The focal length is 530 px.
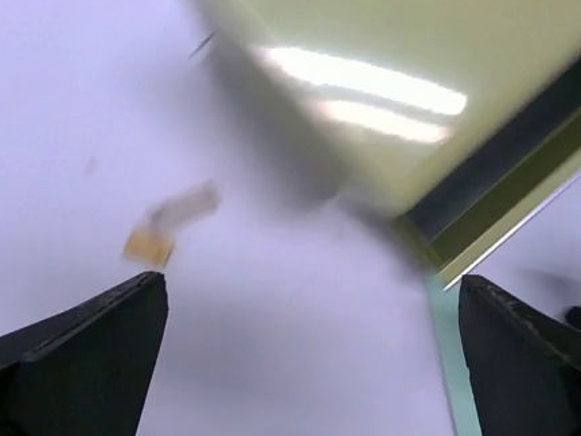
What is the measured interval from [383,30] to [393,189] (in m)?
0.064

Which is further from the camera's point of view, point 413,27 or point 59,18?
point 59,18

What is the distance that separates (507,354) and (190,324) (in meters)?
0.346

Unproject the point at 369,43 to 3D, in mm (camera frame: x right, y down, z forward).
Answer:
(32, -70, 211)

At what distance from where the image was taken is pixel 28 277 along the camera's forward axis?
16.12 inches

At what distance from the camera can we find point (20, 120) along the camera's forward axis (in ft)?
1.309

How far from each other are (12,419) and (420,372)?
0.404 meters

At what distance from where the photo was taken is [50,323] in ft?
0.349

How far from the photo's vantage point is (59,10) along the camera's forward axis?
1.293 feet

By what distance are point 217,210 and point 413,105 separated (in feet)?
0.759

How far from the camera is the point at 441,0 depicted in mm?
212

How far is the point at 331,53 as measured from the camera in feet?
0.687

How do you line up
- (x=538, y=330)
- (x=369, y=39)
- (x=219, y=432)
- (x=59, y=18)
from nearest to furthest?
(x=538, y=330), (x=369, y=39), (x=59, y=18), (x=219, y=432)

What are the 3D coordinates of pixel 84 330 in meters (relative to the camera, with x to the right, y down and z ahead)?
(-0.039, 0.021, 0.103)

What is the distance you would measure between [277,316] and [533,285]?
222mm

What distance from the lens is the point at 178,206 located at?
16.26 inches

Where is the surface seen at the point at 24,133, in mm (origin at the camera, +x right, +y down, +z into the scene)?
(-194, -61, 400)

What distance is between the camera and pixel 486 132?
0.222 meters

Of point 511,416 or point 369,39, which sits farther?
point 369,39

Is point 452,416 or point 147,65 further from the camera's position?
point 452,416

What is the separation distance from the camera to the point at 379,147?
0.708 ft

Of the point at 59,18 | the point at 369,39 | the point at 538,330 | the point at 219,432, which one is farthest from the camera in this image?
the point at 219,432

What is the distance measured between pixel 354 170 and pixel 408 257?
0.231 metres
